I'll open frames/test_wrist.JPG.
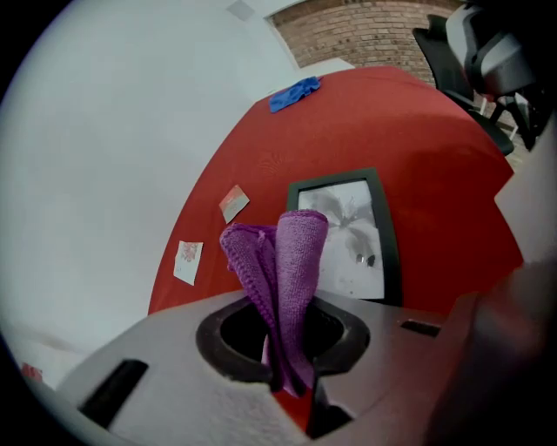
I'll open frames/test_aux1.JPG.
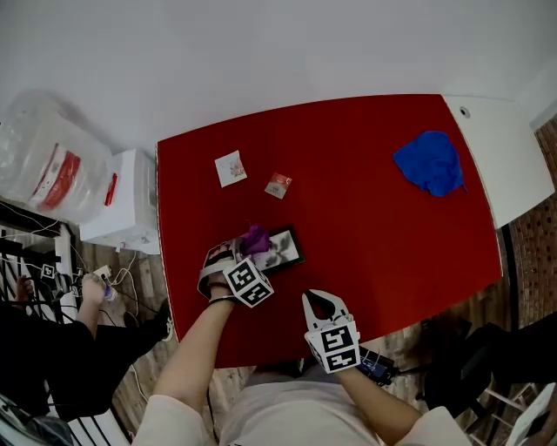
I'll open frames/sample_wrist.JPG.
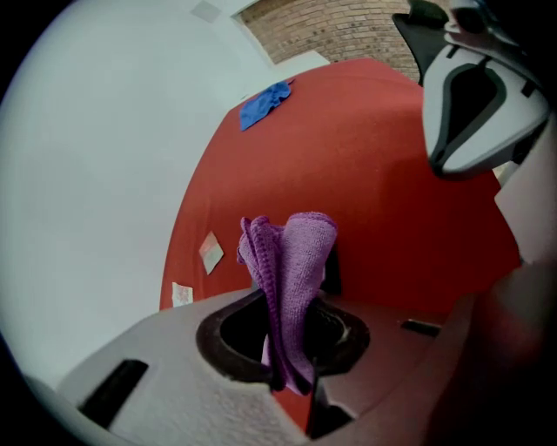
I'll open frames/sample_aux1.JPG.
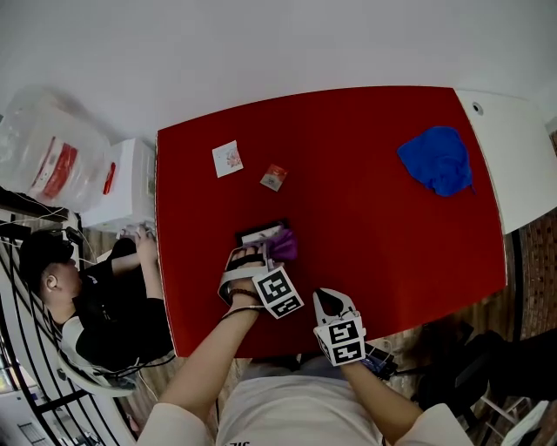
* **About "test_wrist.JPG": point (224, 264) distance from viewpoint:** 194 millimetres.
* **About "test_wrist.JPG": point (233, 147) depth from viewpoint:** 400 millimetres.
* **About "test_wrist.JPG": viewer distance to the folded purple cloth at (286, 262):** 86 millimetres.
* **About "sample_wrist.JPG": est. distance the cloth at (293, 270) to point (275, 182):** 182 millimetres.
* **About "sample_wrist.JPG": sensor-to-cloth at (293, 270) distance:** 80 millimetres.
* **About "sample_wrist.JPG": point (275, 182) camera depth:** 230 millimetres.
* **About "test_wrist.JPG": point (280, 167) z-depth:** 231 millimetres.
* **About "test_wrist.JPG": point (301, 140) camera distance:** 244 millimetres.
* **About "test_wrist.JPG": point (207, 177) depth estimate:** 386 millimetres.
